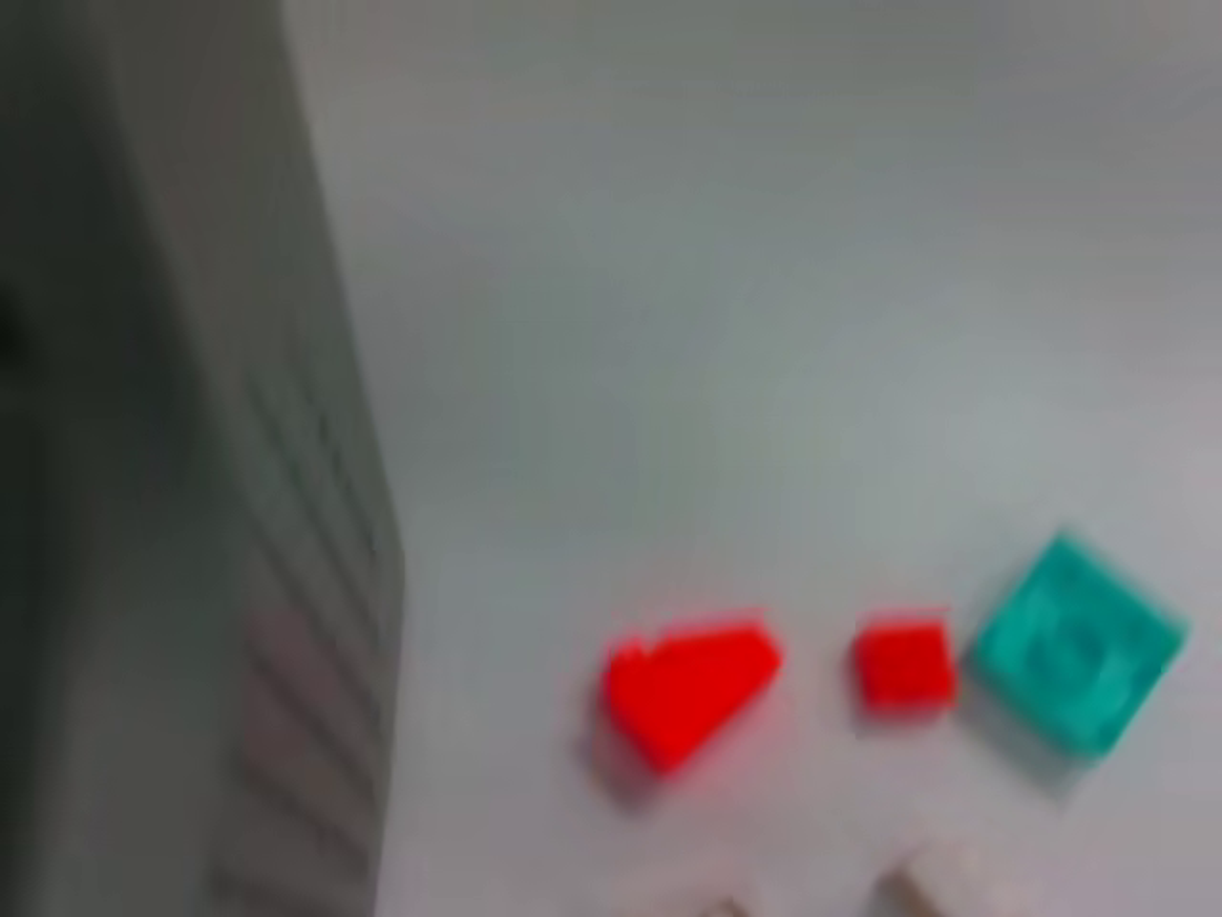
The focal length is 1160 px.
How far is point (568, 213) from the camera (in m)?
0.279
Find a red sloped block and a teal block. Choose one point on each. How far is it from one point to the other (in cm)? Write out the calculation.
Red sloped block: at (673, 692), depth ≈ 22.4 cm
Teal block: at (1075, 648), depth ≈ 23.7 cm
Gap in the image plane ≈ 8.2 cm
Depth gap = 23.7 - 22.4 = 1.3 cm
Straight-line distance = sqrt(gap in the image plane^2 + depth gap^2) = sqrt(8.2^2 + 1.3^2) = 8.3 cm
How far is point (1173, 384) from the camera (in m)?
0.269
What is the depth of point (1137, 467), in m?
0.262
